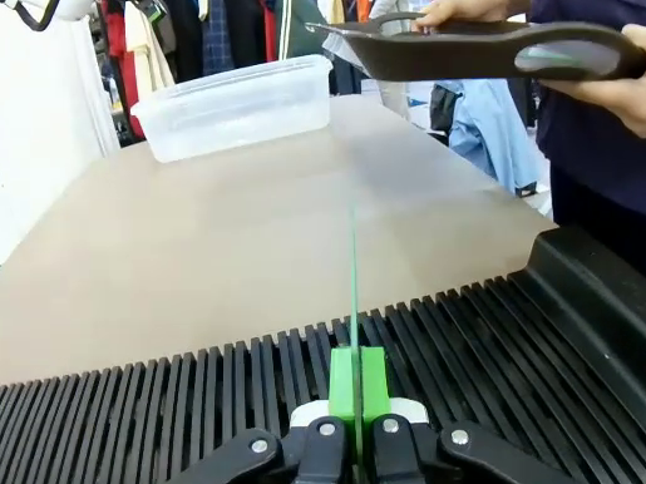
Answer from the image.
- closer one (the point at (218,43), the point at (73,428)): The point at (73,428).
- the point at (70,133) camera distance: 1656 millimeters.
- camera-nearest of the point at (286,233) and the point at (181,212): The point at (286,233).
- farther target (the point at (398,319), the point at (365,156)): The point at (365,156).
- the point at (218,43) distance from the point at (286,233): 1519 millimeters.
